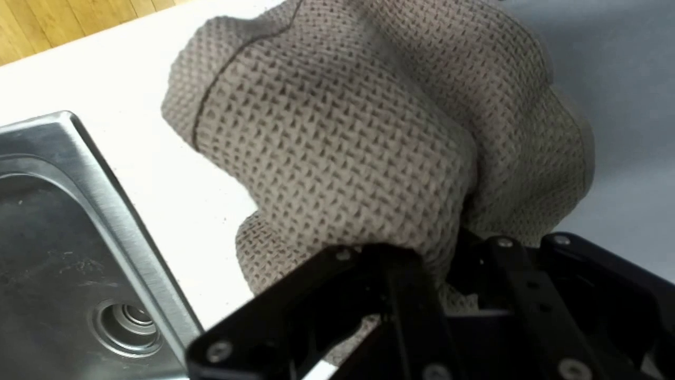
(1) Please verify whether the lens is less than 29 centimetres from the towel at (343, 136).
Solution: yes
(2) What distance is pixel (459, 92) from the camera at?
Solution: The depth is 15.4 centimetres.
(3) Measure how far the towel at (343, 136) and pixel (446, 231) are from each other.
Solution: approx 4.6 centimetres
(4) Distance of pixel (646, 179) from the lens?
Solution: Close to 29.4 centimetres.
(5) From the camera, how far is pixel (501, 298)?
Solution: Looks like 10.4 centimetres.
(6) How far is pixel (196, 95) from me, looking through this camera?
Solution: It's 13.1 centimetres away.
